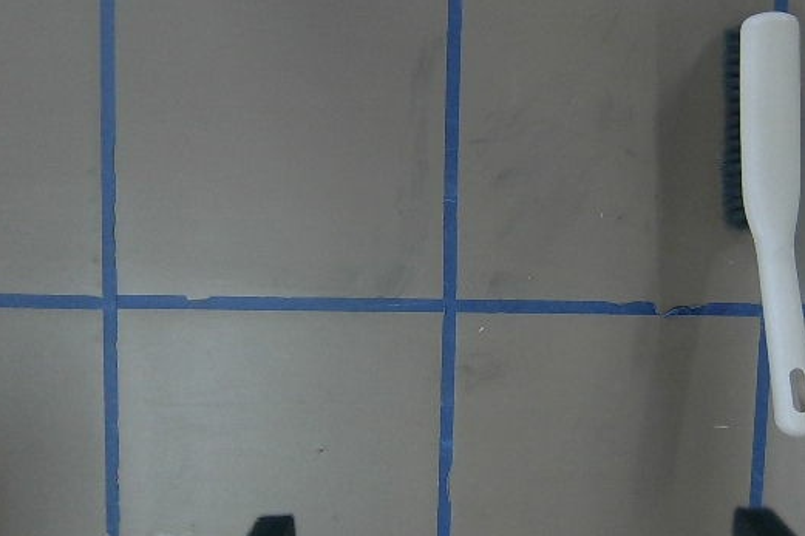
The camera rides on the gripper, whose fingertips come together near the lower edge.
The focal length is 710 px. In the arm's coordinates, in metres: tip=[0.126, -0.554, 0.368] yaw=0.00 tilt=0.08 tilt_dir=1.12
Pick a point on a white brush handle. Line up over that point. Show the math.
White brush handle: pixel (768, 40)
Spot straight below the gripper: (458, 337)
Offset right in the picture ≈ 0.212 m
Offset up in the picture ≈ 0.202 m
Picture right, in the arm's axes = (cos(yaw), sin(yaw)) = (cos(0.00), sin(0.00)) = (1.000, 0.000)
Picture up, in the arm's axes = (-sin(yaw), cos(yaw)) = (0.000, 1.000)
Move = offset right · picture right + offset up · picture up = 0.212 · (1.000, 0.000) + 0.202 · (0.000, 1.000) = (0.212, 0.202) m
Goal = tip + move = (0.126, -0.554) + (0.212, 0.202) = (0.338, -0.352) m
Length of the move = √(0.212² + 0.202²) = 0.293 m
Already lined up (within 0.02 m)? 0.293 ≥ 0.02, so no
